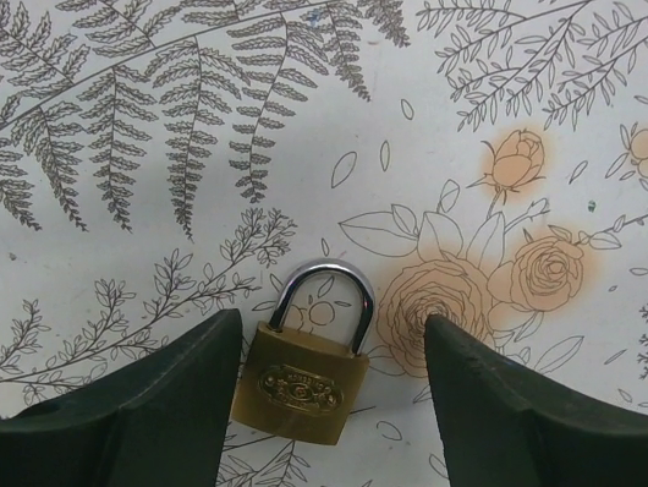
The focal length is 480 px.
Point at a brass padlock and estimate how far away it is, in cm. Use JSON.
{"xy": [302, 378], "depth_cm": 14.8}
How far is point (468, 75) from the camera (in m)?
0.144
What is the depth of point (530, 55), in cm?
14.5
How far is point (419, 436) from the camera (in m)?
0.169
